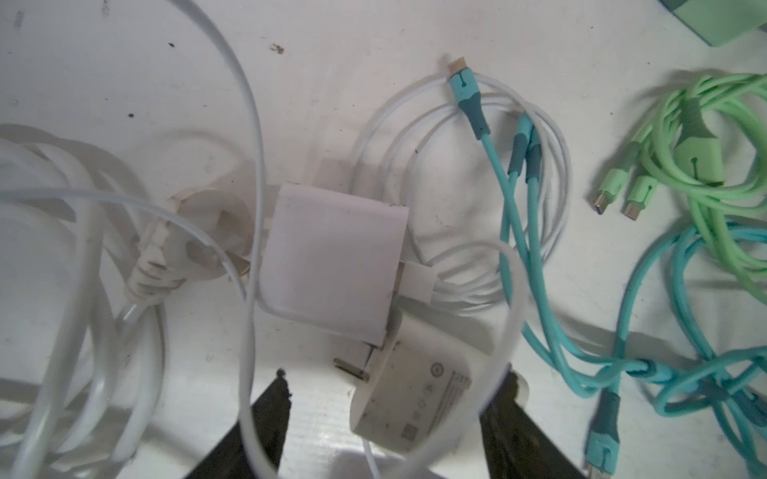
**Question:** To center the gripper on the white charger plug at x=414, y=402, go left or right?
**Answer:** right

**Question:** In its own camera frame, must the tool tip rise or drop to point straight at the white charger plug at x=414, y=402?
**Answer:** down

